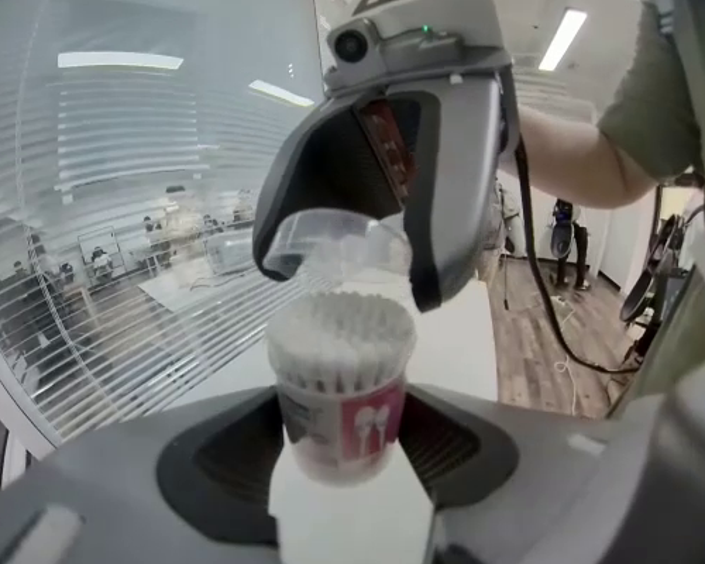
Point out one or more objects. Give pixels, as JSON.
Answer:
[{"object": "cotton swab container", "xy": [344, 387]}]

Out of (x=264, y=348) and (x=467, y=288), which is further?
(x=467, y=288)

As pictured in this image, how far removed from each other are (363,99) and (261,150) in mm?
585

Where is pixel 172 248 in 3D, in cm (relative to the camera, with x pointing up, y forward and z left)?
(7.3, 36.0, 38.1)

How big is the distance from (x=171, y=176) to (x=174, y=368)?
1.413 feet

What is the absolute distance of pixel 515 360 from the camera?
4.644 feet

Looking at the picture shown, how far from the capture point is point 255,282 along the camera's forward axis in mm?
570

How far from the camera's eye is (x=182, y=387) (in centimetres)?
37.4

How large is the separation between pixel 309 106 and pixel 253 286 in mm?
683

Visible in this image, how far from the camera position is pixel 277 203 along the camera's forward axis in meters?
0.08

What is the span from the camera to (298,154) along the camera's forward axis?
8.6 centimetres

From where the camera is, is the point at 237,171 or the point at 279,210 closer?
the point at 279,210

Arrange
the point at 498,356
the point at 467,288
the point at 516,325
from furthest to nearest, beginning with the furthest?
1. the point at 516,325
2. the point at 498,356
3. the point at 467,288

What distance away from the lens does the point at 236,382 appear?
0.41 m

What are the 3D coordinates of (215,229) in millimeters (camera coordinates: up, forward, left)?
(130, 444, 329)

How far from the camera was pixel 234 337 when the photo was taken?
1.692 ft

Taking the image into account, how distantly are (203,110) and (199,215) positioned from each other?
0.26 metres

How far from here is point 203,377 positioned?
0.42m
